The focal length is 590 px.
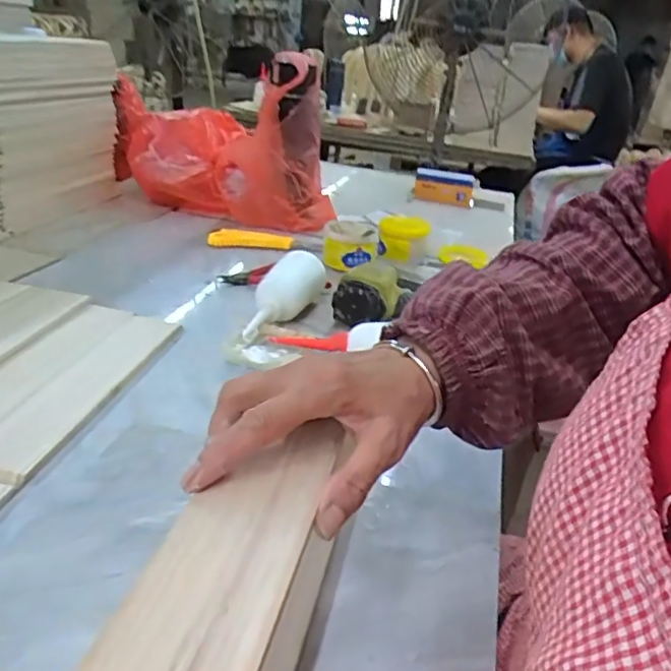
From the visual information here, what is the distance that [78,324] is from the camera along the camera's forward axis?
2.026 ft

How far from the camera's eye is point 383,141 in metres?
2.189

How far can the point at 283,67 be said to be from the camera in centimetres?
97.3

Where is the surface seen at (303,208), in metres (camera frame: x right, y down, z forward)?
(-0.055, -0.217, 1.012)

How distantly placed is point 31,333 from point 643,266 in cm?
54.1

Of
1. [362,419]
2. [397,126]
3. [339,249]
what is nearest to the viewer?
[362,419]

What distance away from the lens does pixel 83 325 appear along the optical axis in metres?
0.620

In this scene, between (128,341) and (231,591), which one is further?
(128,341)

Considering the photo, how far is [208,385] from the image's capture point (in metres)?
0.556

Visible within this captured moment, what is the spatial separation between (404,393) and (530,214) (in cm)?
210.4

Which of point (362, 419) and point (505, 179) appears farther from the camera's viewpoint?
point (505, 179)

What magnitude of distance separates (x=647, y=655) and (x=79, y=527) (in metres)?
0.345

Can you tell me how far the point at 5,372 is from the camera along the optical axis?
535 millimetres

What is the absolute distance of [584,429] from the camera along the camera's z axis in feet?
0.730

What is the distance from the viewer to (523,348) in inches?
13.10

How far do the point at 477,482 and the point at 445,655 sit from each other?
17.0cm

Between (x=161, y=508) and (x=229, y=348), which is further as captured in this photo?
(x=229, y=348)

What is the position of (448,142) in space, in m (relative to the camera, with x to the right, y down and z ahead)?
(0.387, -0.657, 2.015)

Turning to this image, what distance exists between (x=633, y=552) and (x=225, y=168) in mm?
1016

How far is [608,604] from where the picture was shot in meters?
0.160

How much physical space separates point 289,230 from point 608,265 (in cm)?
71.1

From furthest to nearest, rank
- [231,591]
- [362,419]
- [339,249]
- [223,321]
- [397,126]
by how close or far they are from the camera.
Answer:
[397,126]
[339,249]
[223,321]
[362,419]
[231,591]

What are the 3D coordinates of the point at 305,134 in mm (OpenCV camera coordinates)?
(-51, -341, 1002)
